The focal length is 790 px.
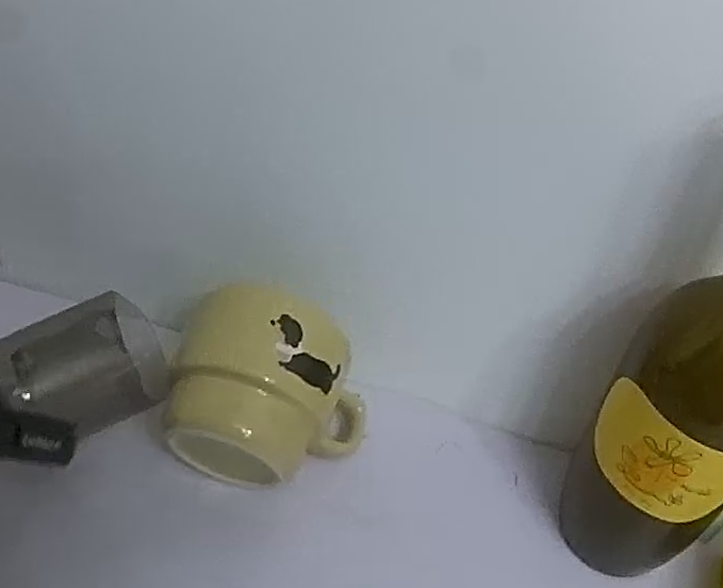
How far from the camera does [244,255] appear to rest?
433 millimetres

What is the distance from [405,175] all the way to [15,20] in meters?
0.211

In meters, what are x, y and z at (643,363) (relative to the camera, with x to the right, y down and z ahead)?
(0.131, 0.028, 0.350)

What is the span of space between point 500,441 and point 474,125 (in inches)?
7.46

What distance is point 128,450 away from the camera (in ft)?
1.336

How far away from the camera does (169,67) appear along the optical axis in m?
0.368

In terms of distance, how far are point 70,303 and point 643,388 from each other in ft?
1.112

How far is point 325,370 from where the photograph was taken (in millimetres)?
397

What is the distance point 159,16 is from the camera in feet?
1.156

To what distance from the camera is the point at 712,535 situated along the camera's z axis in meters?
0.425

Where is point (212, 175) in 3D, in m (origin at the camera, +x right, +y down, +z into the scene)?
(-0.076, -0.063, 0.404)

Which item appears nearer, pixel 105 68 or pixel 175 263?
pixel 105 68

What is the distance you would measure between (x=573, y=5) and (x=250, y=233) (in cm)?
20.7

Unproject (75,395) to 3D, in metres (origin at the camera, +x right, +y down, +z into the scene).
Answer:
(-0.142, 0.048, 0.371)

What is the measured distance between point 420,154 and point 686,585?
0.273 meters

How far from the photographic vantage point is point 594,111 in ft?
1.135

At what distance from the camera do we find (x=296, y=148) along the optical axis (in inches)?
15.26

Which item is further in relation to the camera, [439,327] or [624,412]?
[439,327]

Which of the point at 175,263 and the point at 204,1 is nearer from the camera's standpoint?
the point at 204,1

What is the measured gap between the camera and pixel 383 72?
1.167 ft

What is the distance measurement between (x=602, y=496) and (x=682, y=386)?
78 millimetres
